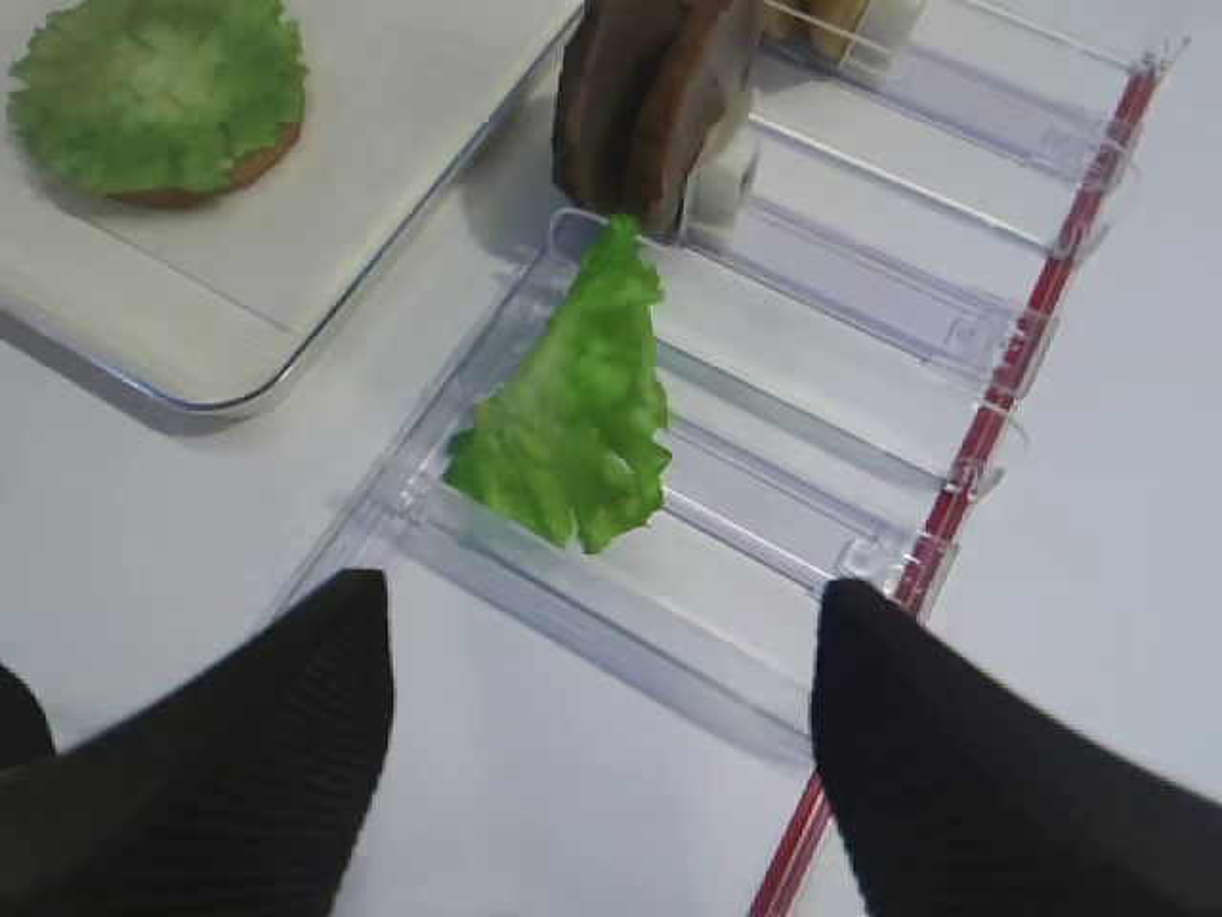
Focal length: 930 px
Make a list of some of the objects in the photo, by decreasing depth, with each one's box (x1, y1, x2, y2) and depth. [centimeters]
- brown bread slice: [111, 120, 304, 208]; 37.2 cm
- green lettuce leaf: [8, 0, 307, 195]; 37.1 cm
- white tray: [0, 0, 579, 413]; 35.5 cm
- brown bread slice: [624, 0, 764, 237]; 29.5 cm
- green lettuce leaf: [447, 216, 672, 554]; 28.1 cm
- red strip: [750, 69, 1157, 917]; 28.0 cm

